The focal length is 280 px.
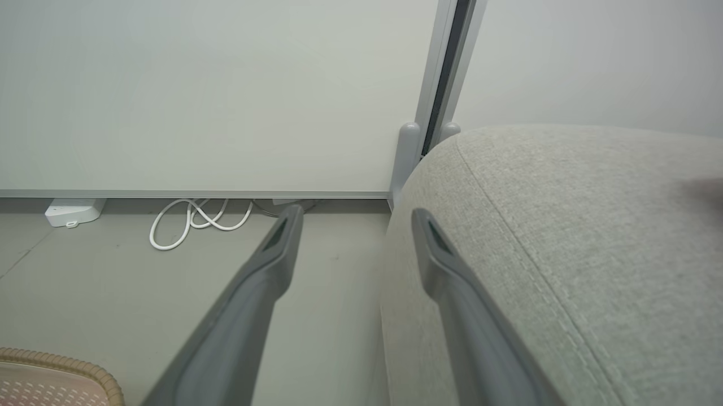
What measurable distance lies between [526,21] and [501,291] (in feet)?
1.618

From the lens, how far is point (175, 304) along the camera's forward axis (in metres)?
0.452

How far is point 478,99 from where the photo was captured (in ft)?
1.687

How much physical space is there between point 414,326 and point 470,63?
1.481 ft

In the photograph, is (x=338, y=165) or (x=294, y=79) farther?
(x=338, y=165)

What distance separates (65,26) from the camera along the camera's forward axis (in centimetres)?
37.1

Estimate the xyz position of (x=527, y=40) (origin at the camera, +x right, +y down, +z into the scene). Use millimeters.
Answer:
(284, -271, 455)

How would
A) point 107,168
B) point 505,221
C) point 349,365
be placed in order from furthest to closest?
point 107,168, point 349,365, point 505,221

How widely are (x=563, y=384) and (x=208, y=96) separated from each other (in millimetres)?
542

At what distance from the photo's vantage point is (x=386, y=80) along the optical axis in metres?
0.471

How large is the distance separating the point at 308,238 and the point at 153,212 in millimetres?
363

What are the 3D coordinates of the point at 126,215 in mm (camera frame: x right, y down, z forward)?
(-523, 33, 607)

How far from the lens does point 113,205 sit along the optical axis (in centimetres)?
62.7

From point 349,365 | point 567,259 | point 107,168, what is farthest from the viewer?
point 107,168

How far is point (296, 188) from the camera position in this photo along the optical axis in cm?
58.8

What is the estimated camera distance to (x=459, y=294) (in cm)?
7.1

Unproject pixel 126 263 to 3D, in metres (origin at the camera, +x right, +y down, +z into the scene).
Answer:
(-0.439, 0.118, 0.506)

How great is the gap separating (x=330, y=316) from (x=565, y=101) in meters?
0.598

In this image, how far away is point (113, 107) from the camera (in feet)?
1.473

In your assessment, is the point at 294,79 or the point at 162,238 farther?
the point at 162,238

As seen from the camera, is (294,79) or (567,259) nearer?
(567,259)

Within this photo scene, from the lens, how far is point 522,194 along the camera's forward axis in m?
0.172

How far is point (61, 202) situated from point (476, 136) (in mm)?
808
